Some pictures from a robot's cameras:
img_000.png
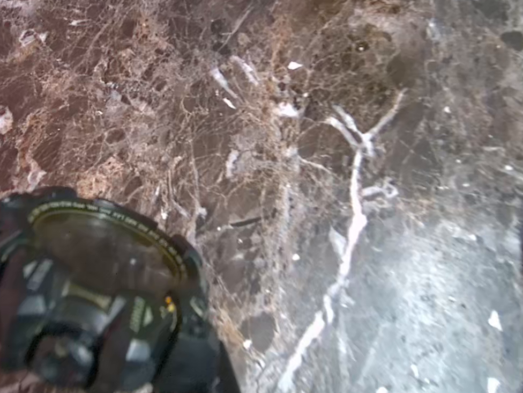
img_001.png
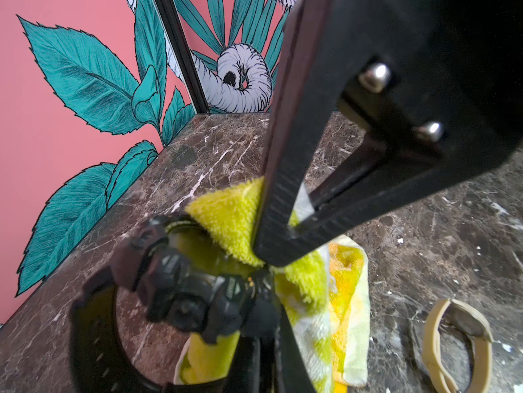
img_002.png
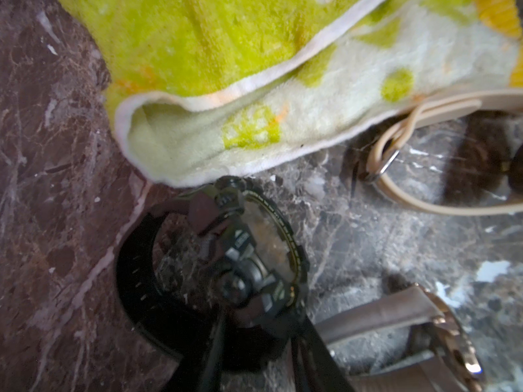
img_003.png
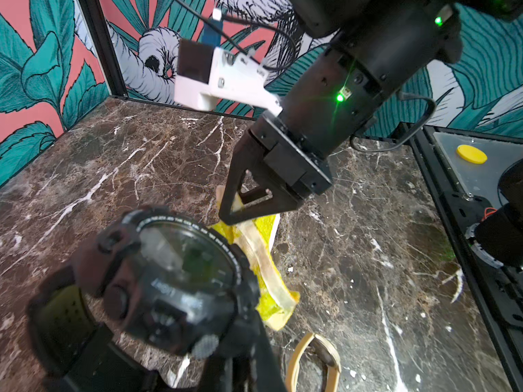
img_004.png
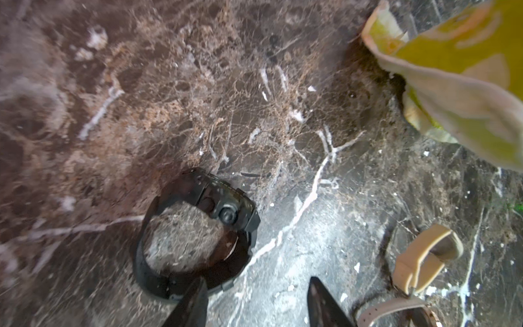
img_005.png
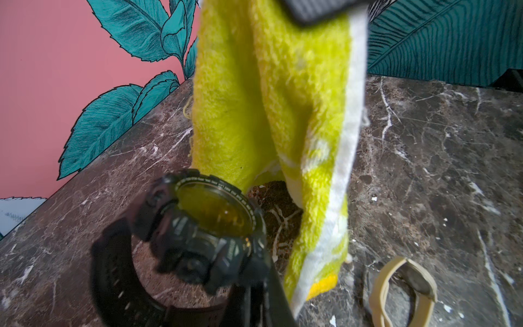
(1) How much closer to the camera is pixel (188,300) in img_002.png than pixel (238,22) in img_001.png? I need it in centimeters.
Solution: 39.8 cm
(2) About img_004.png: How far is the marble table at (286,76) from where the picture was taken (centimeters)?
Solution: 20.5 cm
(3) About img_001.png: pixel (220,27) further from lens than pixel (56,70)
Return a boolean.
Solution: true
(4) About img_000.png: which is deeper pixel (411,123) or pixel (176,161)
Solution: pixel (411,123)
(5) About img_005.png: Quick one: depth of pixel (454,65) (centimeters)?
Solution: 42.6 cm
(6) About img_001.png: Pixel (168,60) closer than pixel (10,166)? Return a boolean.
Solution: false
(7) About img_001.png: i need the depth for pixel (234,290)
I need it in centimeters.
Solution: 6.8 cm
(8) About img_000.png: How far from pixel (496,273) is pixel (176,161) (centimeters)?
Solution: 17.8 cm
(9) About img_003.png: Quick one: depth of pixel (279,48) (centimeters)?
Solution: 50.3 cm
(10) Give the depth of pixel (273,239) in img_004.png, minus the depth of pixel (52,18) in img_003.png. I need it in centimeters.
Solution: -22.6 cm
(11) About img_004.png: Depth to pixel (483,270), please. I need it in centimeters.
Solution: 26.8 cm
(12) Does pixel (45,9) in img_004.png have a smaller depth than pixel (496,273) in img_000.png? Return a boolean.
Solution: true
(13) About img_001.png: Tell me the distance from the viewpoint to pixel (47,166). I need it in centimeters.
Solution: 36.8 cm
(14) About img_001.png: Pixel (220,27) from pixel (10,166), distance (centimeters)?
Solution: 48.1 cm
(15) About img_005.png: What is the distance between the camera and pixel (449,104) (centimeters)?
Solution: 35.0 cm
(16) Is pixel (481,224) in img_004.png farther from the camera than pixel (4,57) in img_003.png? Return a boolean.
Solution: false
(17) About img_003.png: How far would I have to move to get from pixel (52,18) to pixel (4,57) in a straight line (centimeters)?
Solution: 12.6 cm
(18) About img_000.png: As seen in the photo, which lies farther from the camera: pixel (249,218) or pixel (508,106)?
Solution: pixel (508,106)
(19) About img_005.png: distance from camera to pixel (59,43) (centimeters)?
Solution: 30.8 cm
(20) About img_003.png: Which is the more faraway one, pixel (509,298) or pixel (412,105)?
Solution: pixel (412,105)
